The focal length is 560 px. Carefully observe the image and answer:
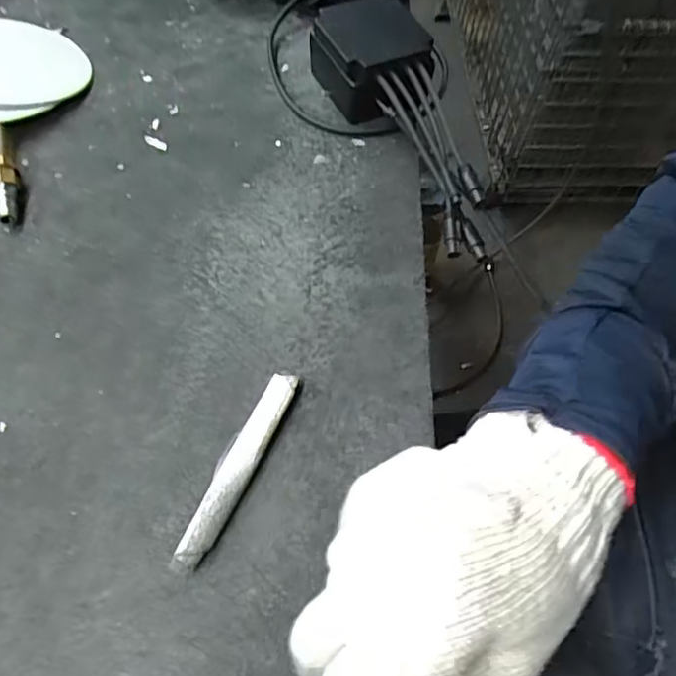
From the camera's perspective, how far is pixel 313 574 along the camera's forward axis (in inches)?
10.90

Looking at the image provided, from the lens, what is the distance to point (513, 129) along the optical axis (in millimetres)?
1461

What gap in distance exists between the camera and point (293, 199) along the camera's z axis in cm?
41.4

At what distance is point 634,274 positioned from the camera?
285 millimetres

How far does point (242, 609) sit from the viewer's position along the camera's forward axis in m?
0.267

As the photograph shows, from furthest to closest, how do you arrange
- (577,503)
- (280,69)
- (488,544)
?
1. (280,69)
2. (577,503)
3. (488,544)

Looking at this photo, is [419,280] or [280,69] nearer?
[419,280]

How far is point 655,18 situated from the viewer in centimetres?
113.7

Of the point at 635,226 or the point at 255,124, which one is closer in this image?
the point at 635,226

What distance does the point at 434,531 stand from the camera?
0.197m

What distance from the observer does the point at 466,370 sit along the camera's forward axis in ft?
4.099

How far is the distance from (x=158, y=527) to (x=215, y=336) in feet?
0.390

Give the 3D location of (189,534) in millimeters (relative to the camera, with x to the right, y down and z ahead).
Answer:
(-72, 97, 271)

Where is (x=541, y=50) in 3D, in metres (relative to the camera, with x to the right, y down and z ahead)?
(0.466, -0.652, 1.315)

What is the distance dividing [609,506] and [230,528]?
7.14 inches

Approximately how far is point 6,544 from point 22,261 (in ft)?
0.609

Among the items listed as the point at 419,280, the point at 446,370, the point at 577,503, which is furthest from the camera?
the point at 446,370

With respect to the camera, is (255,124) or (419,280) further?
(255,124)

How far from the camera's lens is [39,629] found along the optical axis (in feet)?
0.852

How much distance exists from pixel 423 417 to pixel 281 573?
0.117 metres

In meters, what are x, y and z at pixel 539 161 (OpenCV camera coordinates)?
(0.487, -0.423, 1.373)

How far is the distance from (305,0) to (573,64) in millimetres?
904

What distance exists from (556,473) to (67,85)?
1.529 ft
